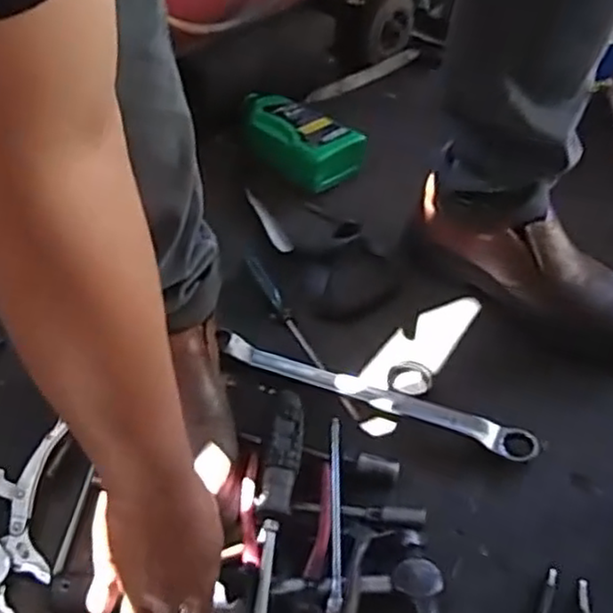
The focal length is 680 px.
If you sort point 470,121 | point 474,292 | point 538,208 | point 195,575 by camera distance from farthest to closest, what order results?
1. point 474,292
2. point 538,208
3. point 470,121
4. point 195,575

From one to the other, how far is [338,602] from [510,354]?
1.126ft

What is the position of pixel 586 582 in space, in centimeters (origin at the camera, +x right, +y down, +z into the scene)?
(21.5, 21.8, 57.3)

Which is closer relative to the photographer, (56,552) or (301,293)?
(56,552)

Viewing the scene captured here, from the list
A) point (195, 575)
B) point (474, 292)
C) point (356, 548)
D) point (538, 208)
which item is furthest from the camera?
point (474, 292)

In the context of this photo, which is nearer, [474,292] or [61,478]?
[61,478]

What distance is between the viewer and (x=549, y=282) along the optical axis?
2.464ft

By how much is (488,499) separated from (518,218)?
0.281m

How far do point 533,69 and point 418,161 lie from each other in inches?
22.61

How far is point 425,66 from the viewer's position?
1.208 m

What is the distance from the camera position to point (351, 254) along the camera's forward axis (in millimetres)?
843

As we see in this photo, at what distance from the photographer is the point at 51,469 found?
0.603 meters

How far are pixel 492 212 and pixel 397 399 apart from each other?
206 mm

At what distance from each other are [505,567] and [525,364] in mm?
228

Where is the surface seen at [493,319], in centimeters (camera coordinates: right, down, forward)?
(19.7, 1.6, 78.5)

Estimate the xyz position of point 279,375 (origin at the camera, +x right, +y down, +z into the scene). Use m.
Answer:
(-0.031, 0.073, 0.713)

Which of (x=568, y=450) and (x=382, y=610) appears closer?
(x=382, y=610)

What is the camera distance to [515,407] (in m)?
0.717

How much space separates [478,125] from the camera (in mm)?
645

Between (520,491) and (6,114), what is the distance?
0.566 metres

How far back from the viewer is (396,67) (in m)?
1.222

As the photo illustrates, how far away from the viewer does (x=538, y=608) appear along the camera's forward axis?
0.559 m

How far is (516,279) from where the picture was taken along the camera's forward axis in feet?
2.466
